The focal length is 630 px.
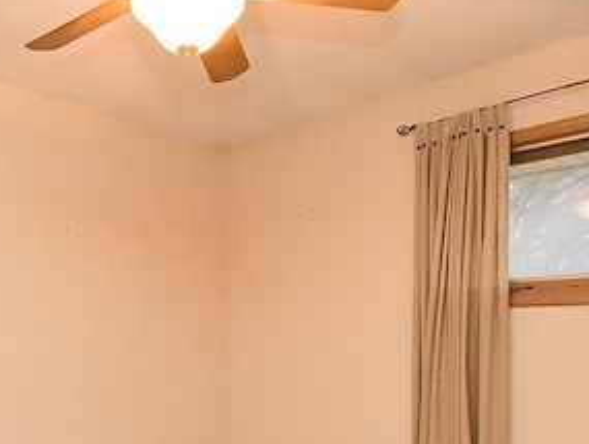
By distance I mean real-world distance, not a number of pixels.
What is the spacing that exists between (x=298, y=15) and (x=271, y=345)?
2101 mm

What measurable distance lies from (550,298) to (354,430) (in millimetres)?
1292

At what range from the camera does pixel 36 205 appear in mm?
3308

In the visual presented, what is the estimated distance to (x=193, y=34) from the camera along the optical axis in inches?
61.9

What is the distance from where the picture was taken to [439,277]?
3299 millimetres

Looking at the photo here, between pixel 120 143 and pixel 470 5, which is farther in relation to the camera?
pixel 120 143

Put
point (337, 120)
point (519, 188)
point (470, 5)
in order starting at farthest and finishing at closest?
point (337, 120)
point (519, 188)
point (470, 5)

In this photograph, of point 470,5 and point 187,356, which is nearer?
point 470,5

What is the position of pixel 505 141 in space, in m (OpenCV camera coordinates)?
(0.96, -0.35, 3.26)

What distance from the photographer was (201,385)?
412 centimetres

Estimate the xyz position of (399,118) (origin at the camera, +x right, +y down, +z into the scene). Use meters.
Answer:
(0.54, -0.53, 3.70)

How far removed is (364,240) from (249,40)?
1.34m

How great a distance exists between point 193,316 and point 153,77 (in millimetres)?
1608

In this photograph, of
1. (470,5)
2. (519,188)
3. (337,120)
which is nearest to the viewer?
(470,5)

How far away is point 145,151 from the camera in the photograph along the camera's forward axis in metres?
4.01

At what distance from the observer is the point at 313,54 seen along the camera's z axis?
3167mm

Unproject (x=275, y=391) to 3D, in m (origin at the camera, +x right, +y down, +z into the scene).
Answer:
(-0.13, 1.11, 4.02)

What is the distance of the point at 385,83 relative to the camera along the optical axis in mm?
3587

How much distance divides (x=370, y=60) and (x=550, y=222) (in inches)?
45.1

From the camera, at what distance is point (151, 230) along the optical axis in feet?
13.0

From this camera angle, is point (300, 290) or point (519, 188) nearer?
point (519, 188)

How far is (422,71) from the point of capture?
3.45m

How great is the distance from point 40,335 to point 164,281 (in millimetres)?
967
